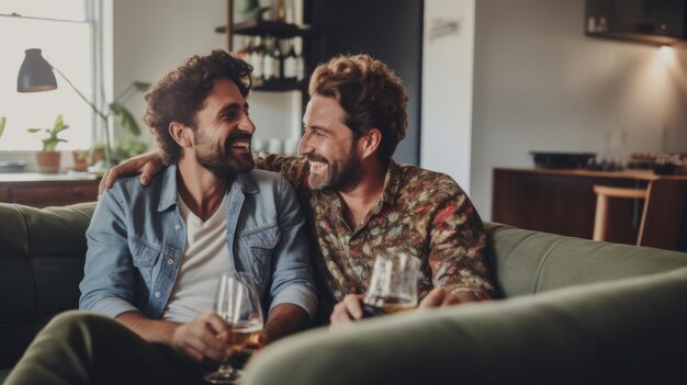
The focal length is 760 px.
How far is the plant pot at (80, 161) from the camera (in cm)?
509.4
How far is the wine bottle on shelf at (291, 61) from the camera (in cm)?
568.8
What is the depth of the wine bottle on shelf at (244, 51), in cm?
550.8
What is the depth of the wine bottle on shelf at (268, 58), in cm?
556.2
